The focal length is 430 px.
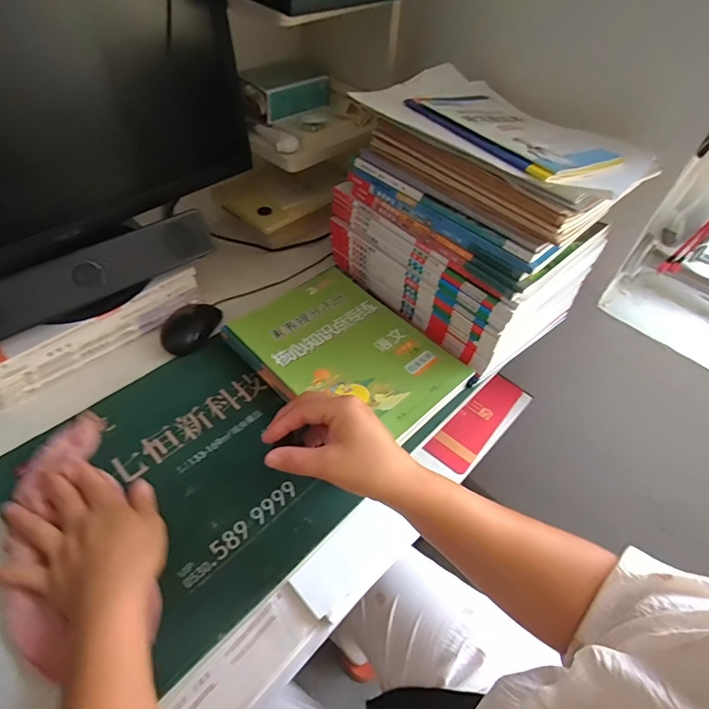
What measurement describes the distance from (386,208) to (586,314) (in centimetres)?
39.8

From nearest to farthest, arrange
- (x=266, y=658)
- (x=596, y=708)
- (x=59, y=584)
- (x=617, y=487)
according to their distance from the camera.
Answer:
(x=596, y=708), (x=59, y=584), (x=266, y=658), (x=617, y=487)

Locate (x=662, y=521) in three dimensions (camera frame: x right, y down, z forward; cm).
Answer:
(63.6, 34.4, 89.1)

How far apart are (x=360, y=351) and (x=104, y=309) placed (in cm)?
31.8

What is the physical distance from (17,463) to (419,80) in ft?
2.119

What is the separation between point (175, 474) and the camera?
45.2cm

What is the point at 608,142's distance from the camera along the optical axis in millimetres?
544

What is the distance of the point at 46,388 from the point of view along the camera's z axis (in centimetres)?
52.2

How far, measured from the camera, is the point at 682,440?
744 mm

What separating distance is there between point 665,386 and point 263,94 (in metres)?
0.763

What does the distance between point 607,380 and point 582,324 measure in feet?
0.416

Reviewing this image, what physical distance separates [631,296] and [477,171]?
0.427 m

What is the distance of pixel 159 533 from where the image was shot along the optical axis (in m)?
0.392

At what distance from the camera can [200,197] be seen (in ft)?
2.269

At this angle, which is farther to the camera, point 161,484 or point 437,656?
point 437,656

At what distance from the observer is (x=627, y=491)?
0.908 m

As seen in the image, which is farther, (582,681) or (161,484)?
(161,484)

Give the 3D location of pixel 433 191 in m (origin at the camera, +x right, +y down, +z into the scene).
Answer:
(0.088, -0.183, 0.483)

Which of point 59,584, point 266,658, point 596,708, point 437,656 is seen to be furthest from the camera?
point 437,656

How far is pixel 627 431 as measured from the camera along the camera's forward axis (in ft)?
2.685

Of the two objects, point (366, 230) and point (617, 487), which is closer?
point (366, 230)

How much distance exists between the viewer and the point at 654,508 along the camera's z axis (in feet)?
2.903

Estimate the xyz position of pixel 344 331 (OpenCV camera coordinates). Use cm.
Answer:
(-1.2, -3.0, 55.6)
